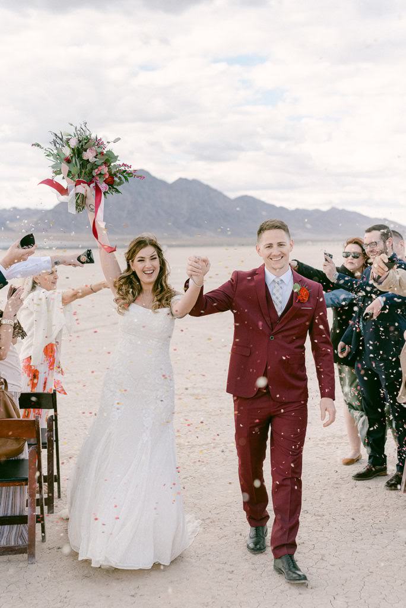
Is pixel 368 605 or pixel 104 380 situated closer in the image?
pixel 368 605

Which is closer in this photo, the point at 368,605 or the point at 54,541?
the point at 368,605

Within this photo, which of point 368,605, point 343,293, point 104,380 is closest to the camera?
point 368,605

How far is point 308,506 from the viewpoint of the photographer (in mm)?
5605

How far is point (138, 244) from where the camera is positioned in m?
4.75

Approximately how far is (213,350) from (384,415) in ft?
26.1

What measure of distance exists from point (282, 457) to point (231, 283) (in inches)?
52.0

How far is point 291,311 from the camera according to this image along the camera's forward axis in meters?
4.44

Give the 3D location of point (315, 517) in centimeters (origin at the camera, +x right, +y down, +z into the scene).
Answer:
(98, 186, 537)

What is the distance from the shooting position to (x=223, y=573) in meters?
4.40

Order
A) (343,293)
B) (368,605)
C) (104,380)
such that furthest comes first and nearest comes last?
1. (343,293)
2. (104,380)
3. (368,605)

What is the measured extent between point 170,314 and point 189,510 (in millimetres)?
1971

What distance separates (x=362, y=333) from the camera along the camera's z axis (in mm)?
5977

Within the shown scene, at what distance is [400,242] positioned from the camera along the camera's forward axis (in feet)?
19.8

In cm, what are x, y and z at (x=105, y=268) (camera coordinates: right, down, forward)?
(-76, -27, 480)

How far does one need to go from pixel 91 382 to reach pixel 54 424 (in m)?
4.55

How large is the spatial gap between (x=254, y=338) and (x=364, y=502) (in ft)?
7.18

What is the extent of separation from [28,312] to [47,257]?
800 mm

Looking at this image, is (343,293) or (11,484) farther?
(343,293)

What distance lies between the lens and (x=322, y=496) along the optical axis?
5777 millimetres

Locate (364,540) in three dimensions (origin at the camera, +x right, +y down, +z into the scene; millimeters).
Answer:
(1280, 1879, 4902)

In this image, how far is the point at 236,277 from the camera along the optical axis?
4.67 m

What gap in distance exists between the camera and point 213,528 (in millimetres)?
5148
